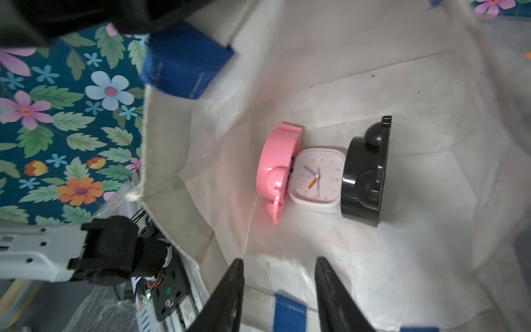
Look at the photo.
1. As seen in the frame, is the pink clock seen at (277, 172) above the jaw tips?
yep
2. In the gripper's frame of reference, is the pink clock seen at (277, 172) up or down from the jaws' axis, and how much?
down 0.03 m
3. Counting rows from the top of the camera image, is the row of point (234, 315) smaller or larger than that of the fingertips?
larger
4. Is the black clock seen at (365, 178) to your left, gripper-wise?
nope
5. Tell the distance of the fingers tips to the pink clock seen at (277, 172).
~0.15 m
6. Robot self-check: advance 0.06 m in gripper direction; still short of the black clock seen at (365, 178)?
yep
